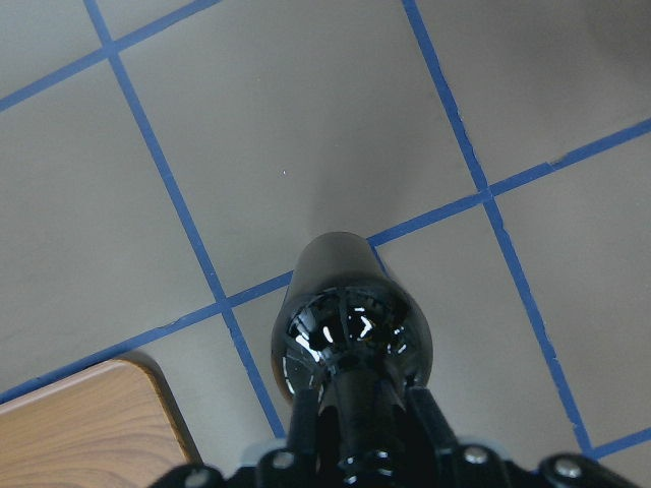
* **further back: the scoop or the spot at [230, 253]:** Not in frame.
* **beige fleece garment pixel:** Beige fleece garment not found.
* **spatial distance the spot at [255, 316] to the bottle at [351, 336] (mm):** 242
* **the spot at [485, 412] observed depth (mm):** 404
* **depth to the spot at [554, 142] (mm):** 380
